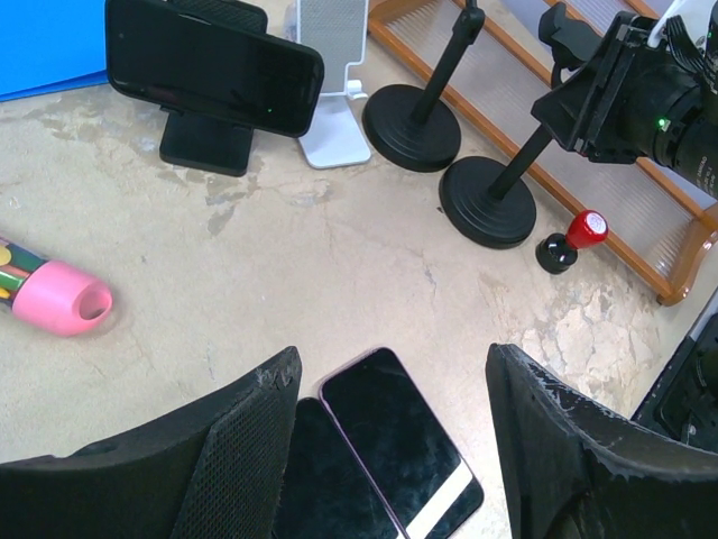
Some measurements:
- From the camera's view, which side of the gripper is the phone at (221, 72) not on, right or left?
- right
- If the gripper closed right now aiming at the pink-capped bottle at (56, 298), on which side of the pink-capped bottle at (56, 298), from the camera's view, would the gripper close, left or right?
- right
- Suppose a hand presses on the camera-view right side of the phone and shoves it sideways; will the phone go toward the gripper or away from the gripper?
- away from the gripper
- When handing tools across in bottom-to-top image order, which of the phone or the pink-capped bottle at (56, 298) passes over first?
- the pink-capped bottle
